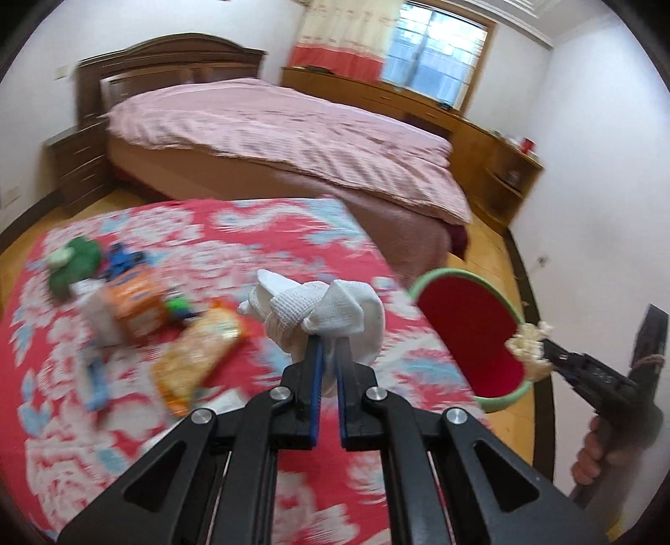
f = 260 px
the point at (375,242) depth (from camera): 30 inches
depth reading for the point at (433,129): 94 inches
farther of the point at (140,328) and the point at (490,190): the point at (490,190)
